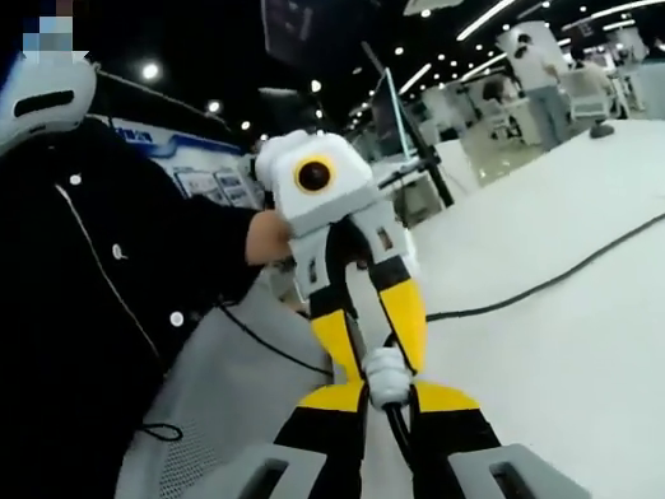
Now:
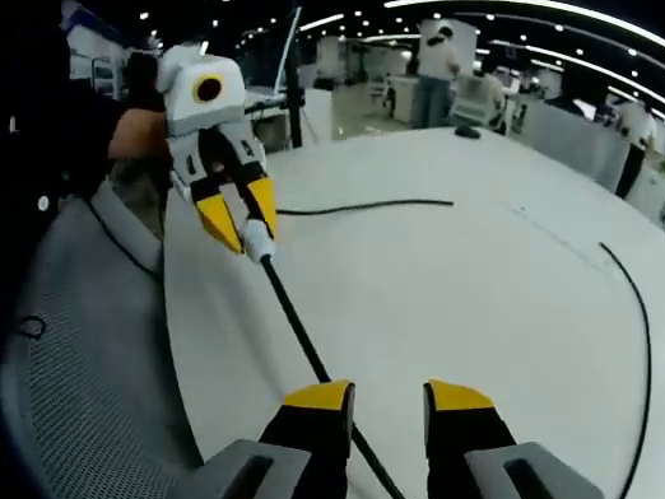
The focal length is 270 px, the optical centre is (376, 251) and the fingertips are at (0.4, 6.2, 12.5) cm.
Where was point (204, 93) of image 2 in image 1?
[310, 182]
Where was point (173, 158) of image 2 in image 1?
[297, 263]
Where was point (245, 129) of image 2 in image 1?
[382, 210]
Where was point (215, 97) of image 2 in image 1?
[328, 183]
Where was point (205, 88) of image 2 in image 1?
[309, 176]
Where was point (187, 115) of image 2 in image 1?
[303, 211]
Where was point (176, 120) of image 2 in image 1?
[291, 219]
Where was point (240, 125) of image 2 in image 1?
[375, 209]
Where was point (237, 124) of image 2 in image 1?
[371, 208]
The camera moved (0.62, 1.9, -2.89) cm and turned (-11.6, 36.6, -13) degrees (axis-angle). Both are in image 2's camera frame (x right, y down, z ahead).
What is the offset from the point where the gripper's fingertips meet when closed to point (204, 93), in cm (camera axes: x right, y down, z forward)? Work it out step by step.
In image 1: (310, 182)
Lens distortion: too large to triangulate
Depth by eye ≈ 16.4 cm
Right of the camera ≈ -14.5 cm
Down from the camera ≈ -13.3 cm
From the fingertips = (right, down, depth) − fingertips = (-14.5, -13.3, 16.4) − (0.4, 6.2, 12.5) = (-14.9, -19.5, 3.9) cm
Between the fingers? no
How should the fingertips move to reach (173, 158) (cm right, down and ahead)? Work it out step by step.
In image 1: (297, 263)
Lens distortion: too large to triangulate
Depth by eye ≈ 17.3 cm
Right of the camera ≈ -17.4 cm
Down from the camera ≈ -8.0 cm
From the fingertips = (right, down, depth) − fingertips = (-17.4, -8.0, 17.3) − (0.4, 6.2, 12.5) = (-17.8, -14.2, 4.8) cm
Between the fingers? no
